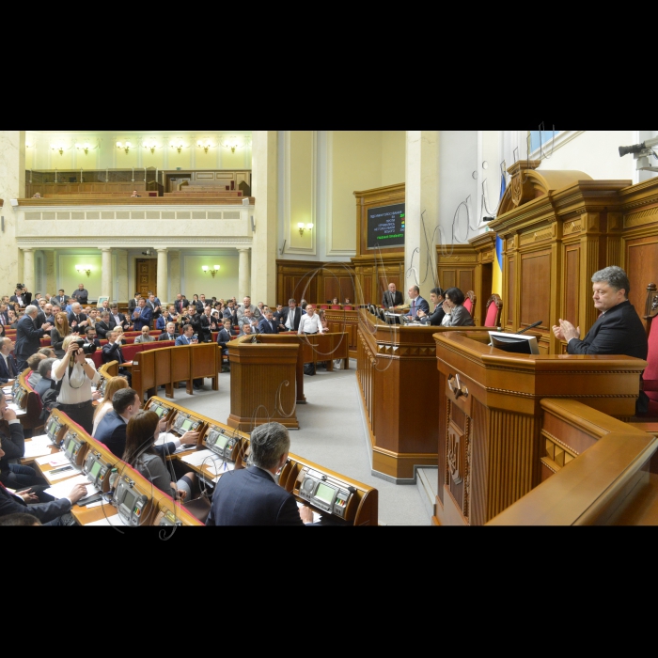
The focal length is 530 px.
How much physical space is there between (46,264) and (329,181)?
1135cm

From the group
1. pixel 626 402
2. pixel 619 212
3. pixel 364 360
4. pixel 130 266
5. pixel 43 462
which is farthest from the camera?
pixel 130 266

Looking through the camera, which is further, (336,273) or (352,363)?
(336,273)

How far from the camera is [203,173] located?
21.1 meters

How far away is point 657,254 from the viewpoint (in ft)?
12.5

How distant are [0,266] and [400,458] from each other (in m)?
17.4

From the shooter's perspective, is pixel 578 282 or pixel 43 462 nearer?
pixel 43 462

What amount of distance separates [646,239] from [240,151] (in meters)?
20.5

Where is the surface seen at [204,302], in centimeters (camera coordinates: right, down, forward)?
(-342, -74, 1458)

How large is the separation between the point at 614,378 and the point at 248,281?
15.9 m

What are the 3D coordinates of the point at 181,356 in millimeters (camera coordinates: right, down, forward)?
(-2264, 427, 8164)

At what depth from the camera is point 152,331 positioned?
11.1 metres

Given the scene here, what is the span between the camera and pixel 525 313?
5.91m

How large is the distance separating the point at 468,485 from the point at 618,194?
9.97 feet

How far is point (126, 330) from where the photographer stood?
11430 mm

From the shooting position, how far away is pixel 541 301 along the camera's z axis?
17.8 ft

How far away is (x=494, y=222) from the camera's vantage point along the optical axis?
22.1ft

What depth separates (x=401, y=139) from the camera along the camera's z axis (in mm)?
17234

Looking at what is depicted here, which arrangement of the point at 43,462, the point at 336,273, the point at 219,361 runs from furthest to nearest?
the point at 336,273 > the point at 219,361 > the point at 43,462

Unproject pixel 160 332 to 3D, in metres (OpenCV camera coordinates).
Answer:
(-3.57, 0.07, 11.21)

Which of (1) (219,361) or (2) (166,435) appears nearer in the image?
(2) (166,435)

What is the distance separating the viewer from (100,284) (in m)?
20.5

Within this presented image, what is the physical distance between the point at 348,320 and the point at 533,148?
19.8ft
